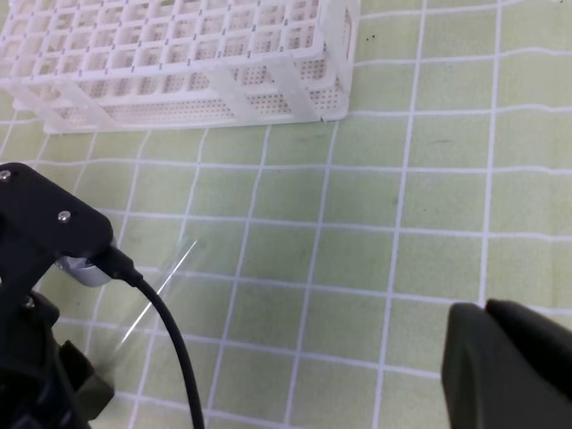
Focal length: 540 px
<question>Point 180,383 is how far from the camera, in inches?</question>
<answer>12.8 inches.</answer>
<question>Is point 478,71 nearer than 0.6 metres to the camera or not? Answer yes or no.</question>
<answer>Yes.</answer>
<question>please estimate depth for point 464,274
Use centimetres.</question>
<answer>29.5 centimetres.</answer>
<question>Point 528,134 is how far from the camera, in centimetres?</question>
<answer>31.1 centimetres.</answer>
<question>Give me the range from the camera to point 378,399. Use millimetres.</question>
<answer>287 millimetres.</answer>
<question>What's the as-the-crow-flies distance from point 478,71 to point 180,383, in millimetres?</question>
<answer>262 millimetres.</answer>
